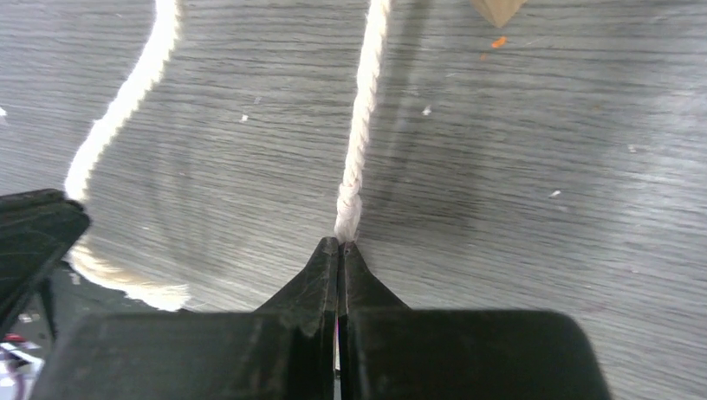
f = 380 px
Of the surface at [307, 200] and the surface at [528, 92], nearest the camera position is the surface at [528, 92].
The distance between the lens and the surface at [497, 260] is 13.5 centimetres.
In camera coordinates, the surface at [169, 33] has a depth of 16.0 centimetres.
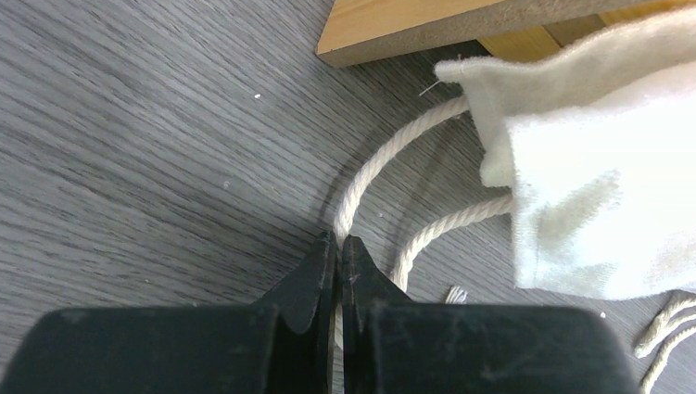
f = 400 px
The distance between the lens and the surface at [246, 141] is 13.0 centimetres.
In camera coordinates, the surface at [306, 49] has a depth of 13.6 centimetres.
